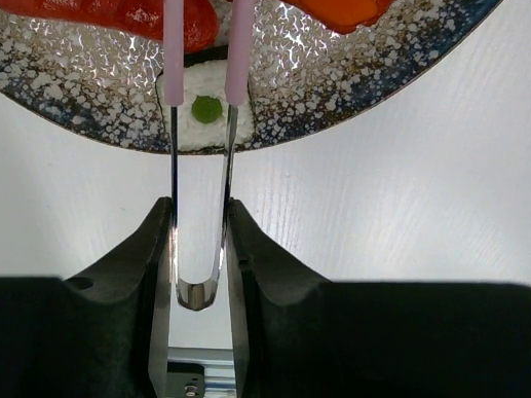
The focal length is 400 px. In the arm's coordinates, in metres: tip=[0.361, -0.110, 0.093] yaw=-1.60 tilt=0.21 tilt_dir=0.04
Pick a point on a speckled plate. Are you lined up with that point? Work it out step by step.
Speckled plate: at (85, 78)
Going straight down, the gripper lands at: (206, 134)
Gap right in the picture ≈ -0.061 m
Gap up in the picture ≈ 0.014 m
Picture right, in the arm's axes = (cos(yaw), sin(yaw)) = (cos(-1.60), sin(-1.60)) = (-0.029, -1.000)
Picture up, in the arm's axes = (-sin(yaw), cos(yaw)) = (1.000, -0.029)
Move = gap right * picture right + gap up * picture up = -0.061 * (-0.029, -1.000) + 0.014 * (1.000, -0.029) = (0.016, 0.061) m
New position = tip + move = (0.361, -0.110) + (0.016, 0.061) = (0.377, -0.049) m
Distance to move = sqrt(0.016^2 + 0.061^2) = 0.063 m
Lined up (within 0.02 m)? 0.063 >= 0.02, so no
